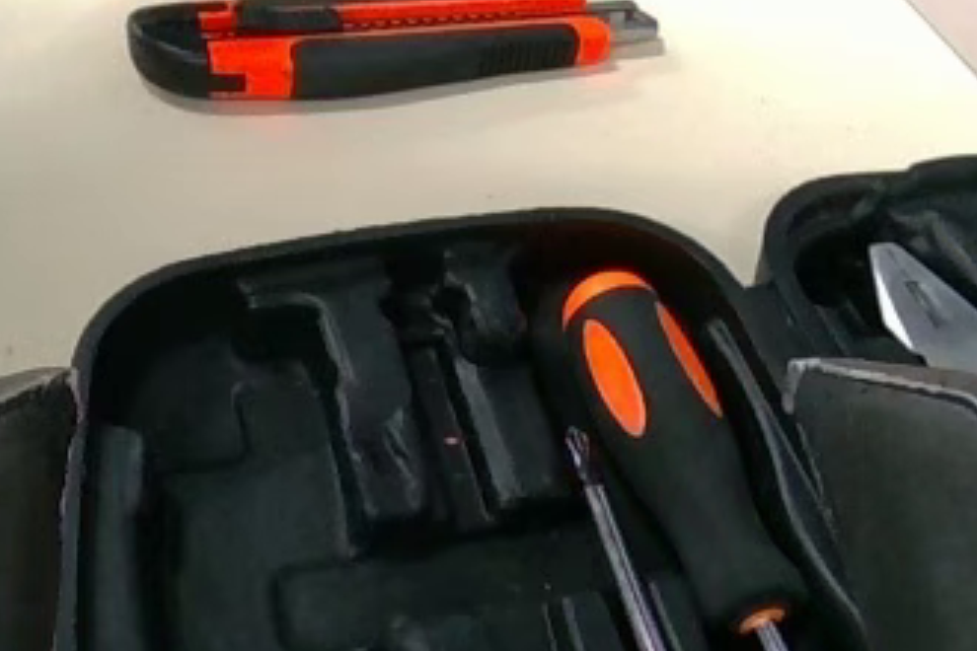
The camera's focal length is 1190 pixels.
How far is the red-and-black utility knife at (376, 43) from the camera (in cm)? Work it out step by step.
Actual size ≈ 15.1 cm
Edges: (132, 54), (655, 32)
Size in the image = √((655 - 132)² + (54 - 32)²) = 523 px
Distance = focal length · actual size / size in the image = 1190 · 15.1 / 523 = 34.4 cm
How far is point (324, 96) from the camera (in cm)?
32.5
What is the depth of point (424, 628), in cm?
19.6
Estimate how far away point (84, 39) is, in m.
0.34
